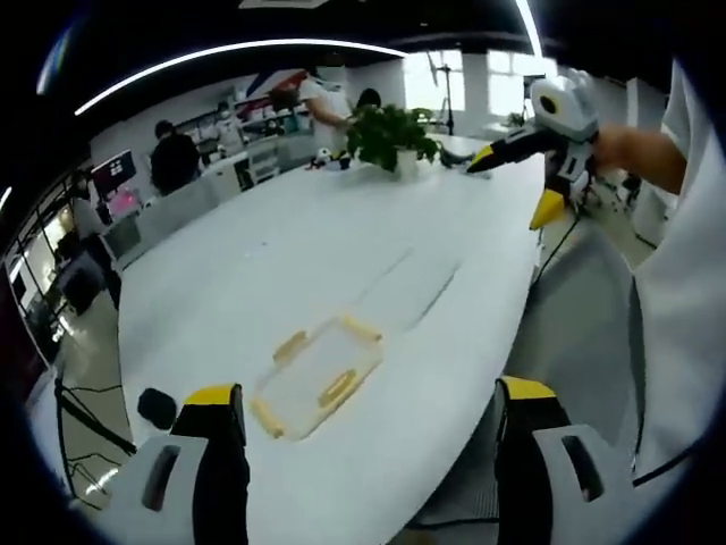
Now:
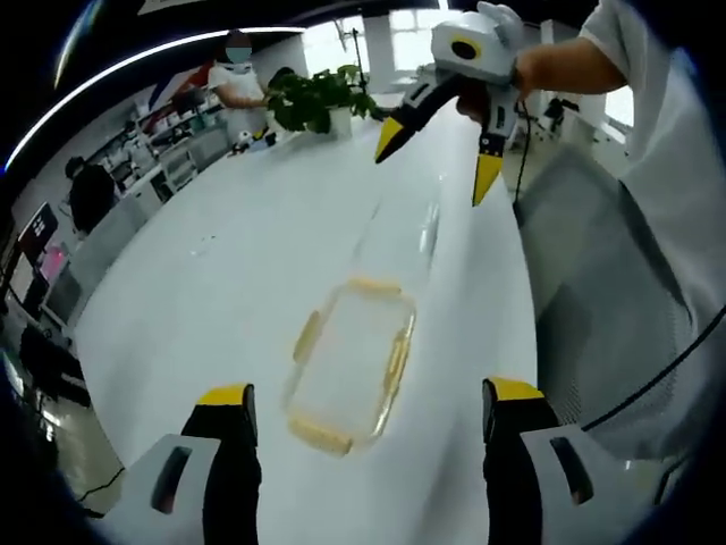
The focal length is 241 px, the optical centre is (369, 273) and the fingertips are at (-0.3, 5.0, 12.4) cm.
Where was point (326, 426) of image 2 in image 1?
[272, 414]
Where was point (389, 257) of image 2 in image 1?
[386, 307]
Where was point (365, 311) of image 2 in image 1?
[343, 345]
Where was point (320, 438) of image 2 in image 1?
[265, 420]
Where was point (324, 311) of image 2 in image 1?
[313, 334]
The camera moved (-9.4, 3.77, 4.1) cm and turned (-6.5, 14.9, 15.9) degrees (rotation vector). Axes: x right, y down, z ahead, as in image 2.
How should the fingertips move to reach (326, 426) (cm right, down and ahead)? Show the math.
Match in image 1: (272, 414)
Lens distortion: too large to triangulate
Depth by eye ≈ 20.0 cm
Right of the camera ≈ -4.1 cm
Down from the camera ≈ 15.0 cm
Offset = (right, down, depth) − fingertips = (-4.1, 15.0, 20.0) − (-0.3, 5.0, 12.4) = (-3.8, 10.0, 7.6) cm
Would closing now pinch that exact spot? no
